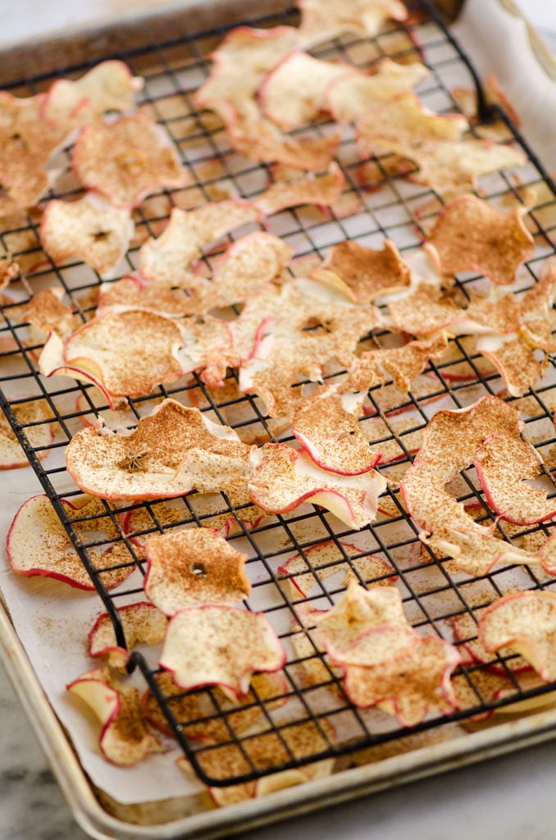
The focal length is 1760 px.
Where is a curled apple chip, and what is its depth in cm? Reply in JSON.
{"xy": [157, 455], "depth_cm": 65.9}
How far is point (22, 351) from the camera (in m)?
0.70
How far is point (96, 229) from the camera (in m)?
0.75
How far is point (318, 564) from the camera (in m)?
0.65
